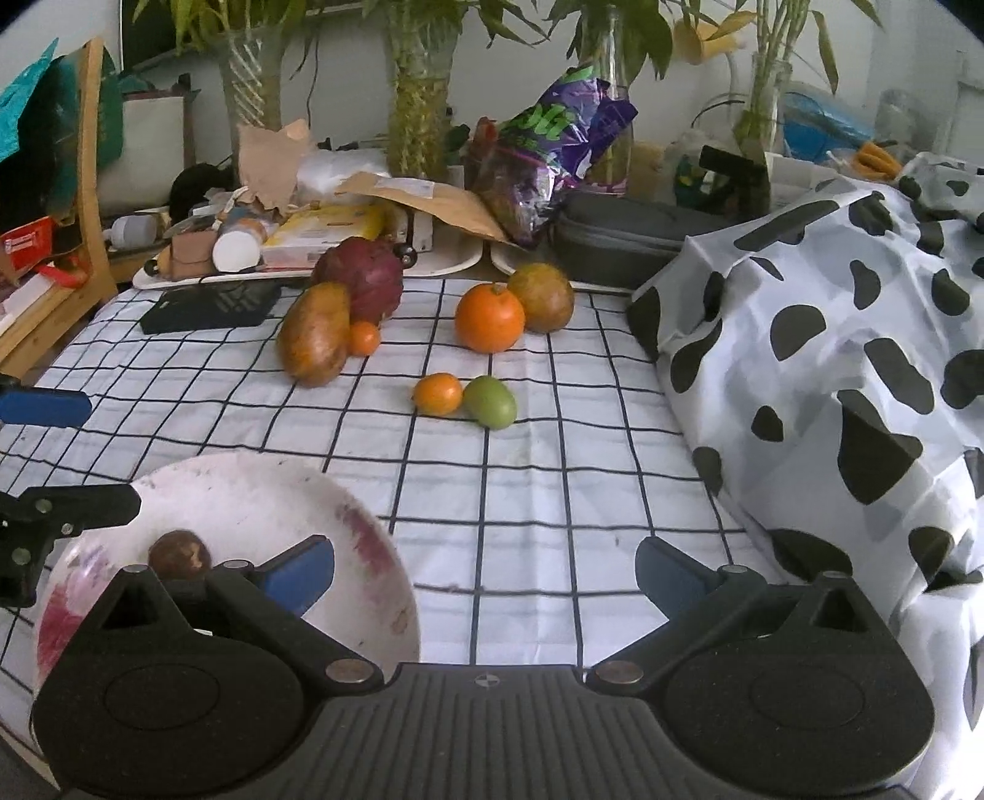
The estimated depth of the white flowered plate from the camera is 9 inches.
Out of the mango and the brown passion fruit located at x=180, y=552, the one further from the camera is the mango.
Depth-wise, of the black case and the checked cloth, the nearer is the checked cloth.
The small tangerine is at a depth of 11 inches.
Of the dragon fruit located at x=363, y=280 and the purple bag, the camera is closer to the dragon fruit.
